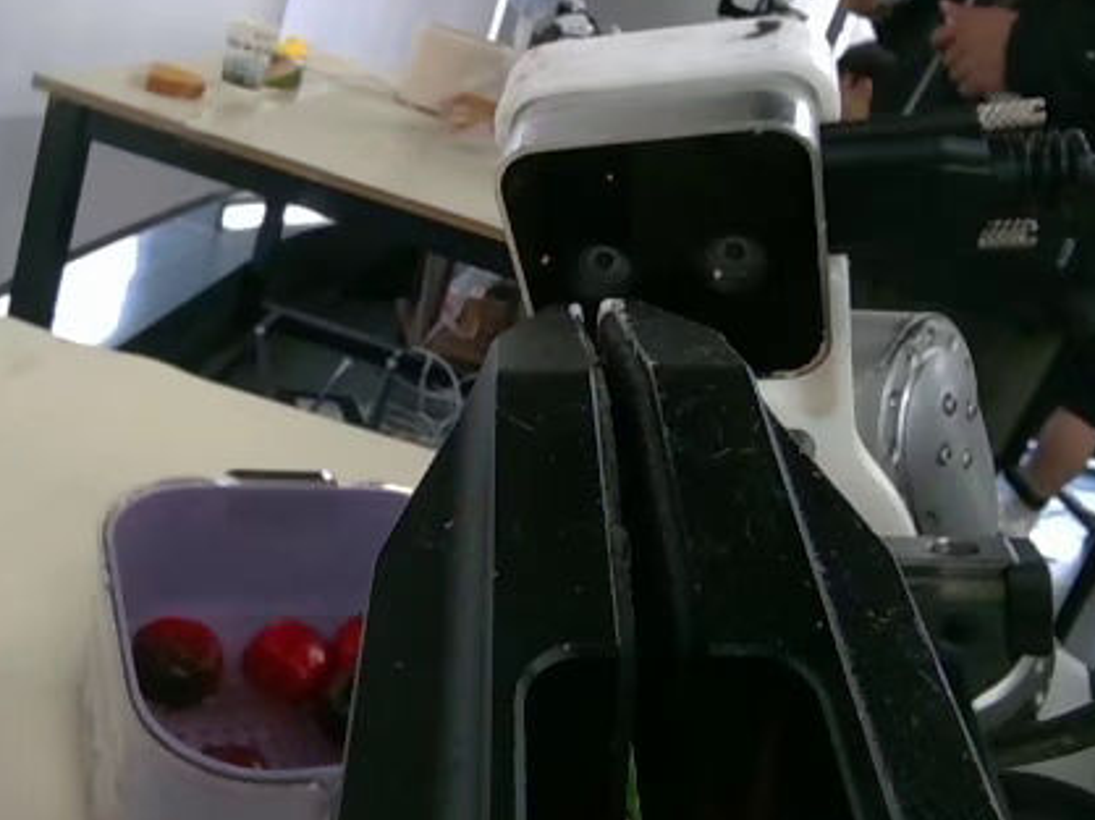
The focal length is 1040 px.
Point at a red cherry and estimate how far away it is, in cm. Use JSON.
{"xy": [289, 664], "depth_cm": 36.6}
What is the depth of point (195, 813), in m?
0.27
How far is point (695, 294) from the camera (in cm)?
14.9
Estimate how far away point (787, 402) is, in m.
0.16
